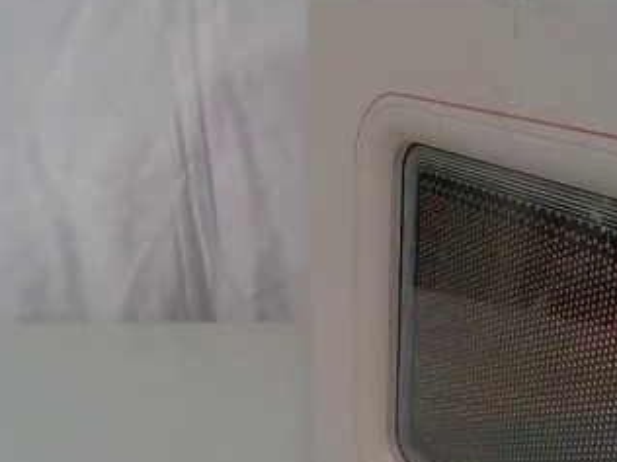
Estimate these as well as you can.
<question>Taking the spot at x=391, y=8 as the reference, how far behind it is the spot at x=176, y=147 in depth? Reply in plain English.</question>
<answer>The front-to-back separation from the spot at x=391, y=8 back to the spot at x=176, y=147 is 16.5 inches.</answer>
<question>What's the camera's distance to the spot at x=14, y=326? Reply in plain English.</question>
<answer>From the viewpoint of this photo, the spot at x=14, y=326 is 25.2 inches away.</answer>
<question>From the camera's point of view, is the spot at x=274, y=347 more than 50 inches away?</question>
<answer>No</answer>
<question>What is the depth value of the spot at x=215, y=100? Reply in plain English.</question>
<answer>The camera depth at the spot at x=215, y=100 is 26.1 inches.</answer>
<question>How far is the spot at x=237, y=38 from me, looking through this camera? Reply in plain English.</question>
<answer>From the viewpoint of this photo, the spot at x=237, y=38 is 25.6 inches away.</answer>
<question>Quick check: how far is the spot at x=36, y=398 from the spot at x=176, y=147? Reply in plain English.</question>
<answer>Measured point to point, the spot at x=36, y=398 and the spot at x=176, y=147 are 9.6 inches apart.</answer>
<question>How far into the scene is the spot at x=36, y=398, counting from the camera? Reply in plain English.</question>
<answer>The camera depth at the spot at x=36, y=398 is 20.4 inches.</answer>
